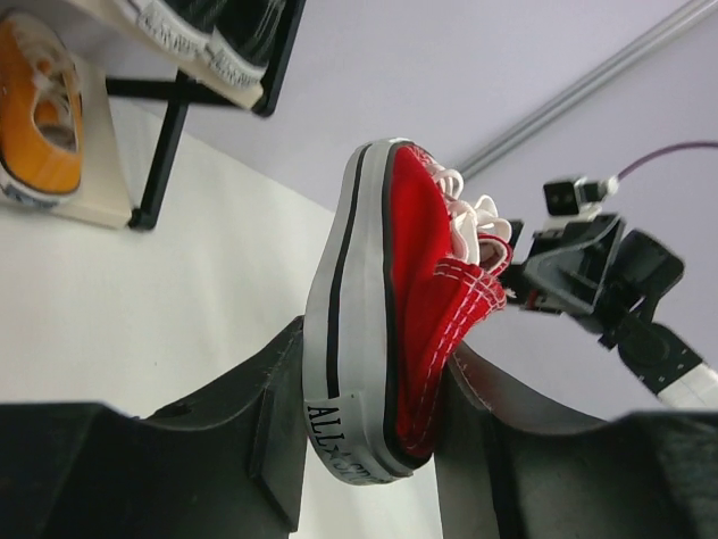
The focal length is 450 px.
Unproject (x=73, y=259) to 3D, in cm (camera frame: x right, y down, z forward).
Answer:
(-27.7, -0.9, 43.1)

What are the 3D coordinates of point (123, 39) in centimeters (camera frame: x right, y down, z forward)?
(-30.2, -29.5, 56.9)

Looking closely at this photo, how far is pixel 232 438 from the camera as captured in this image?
0.058 m

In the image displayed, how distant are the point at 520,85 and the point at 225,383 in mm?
923

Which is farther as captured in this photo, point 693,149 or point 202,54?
point 693,149

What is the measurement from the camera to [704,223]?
0.735 metres

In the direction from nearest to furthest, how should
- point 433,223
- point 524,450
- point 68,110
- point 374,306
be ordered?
point 524,450, point 374,306, point 433,223, point 68,110

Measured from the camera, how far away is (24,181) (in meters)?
0.368

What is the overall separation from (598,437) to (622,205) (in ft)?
3.024

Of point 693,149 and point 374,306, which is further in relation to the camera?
point 693,149

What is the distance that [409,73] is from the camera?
750 mm

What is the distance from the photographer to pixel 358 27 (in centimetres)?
65.5

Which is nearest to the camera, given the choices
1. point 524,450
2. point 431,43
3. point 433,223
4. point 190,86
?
point 524,450

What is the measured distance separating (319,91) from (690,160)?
2.173 feet

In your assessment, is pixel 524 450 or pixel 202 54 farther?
pixel 202 54

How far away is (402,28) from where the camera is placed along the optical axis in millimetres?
679

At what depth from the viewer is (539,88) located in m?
0.880

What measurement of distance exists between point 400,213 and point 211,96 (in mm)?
404

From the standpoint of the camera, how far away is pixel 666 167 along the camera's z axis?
0.790m

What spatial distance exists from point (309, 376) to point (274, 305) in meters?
0.544

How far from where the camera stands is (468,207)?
0.166m

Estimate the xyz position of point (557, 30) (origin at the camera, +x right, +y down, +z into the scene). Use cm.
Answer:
(35.1, -42.3, 77.2)

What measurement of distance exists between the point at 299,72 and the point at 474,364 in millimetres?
679
